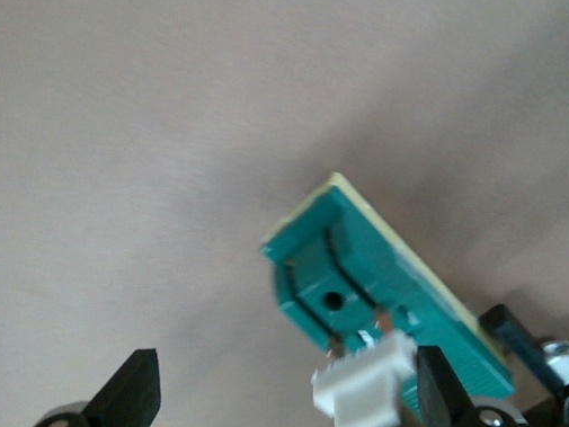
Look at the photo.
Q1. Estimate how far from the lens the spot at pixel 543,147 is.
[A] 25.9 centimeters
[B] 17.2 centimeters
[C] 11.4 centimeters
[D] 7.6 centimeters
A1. [B] 17.2 centimeters

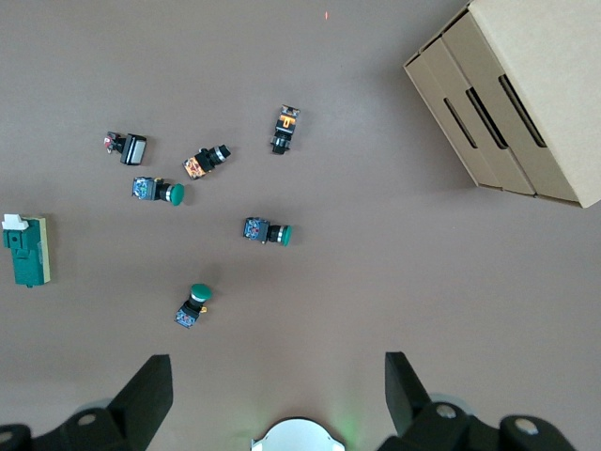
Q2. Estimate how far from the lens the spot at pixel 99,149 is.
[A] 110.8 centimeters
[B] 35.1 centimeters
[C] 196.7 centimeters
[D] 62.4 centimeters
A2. [D] 62.4 centimeters

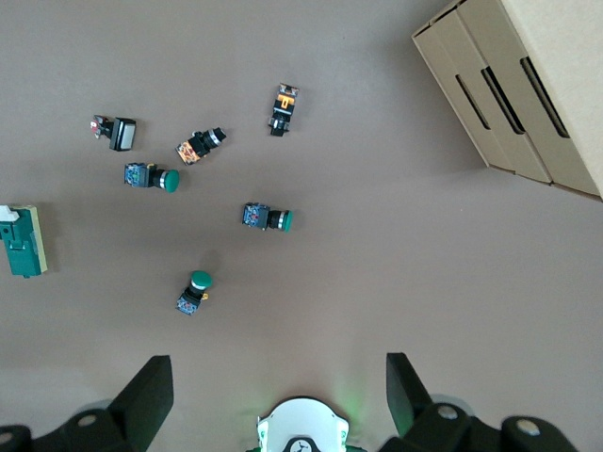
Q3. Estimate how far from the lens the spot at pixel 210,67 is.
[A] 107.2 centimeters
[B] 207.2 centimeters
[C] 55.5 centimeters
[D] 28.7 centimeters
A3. [C] 55.5 centimeters

